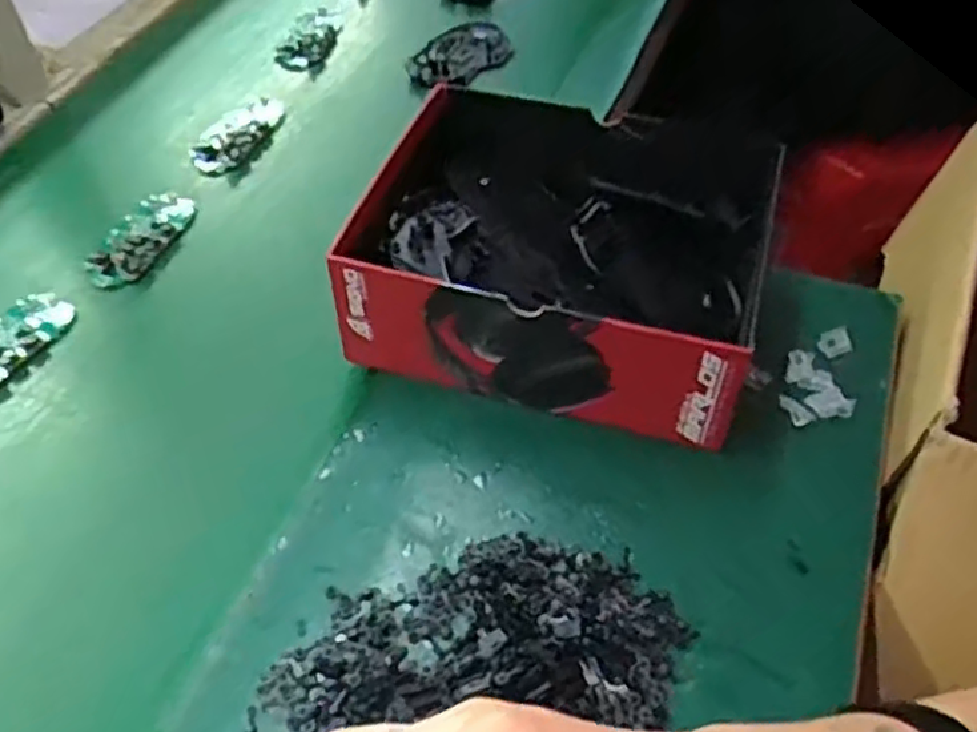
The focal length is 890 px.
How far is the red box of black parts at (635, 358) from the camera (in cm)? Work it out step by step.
Endpoints: (333, 238), (755, 341)
Actual size ≈ 27.4 cm
Apparent size = √((755 - 333)² + (341 - 238)²) = 434 px
Distance = focal length × actual size / apparent size = 890 × 27.4 / 434 = 56.2 cm
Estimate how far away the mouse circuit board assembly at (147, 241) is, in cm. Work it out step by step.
Endpoints: (180, 196), (97, 288)
Actual size ≈ 9.0 cm
Apparent size = √((180 - 97)² + (288 - 196)²) = 124 px
Distance = focal length × actual size / apparent size = 890 × 9.0 / 124 = 64.6 cm
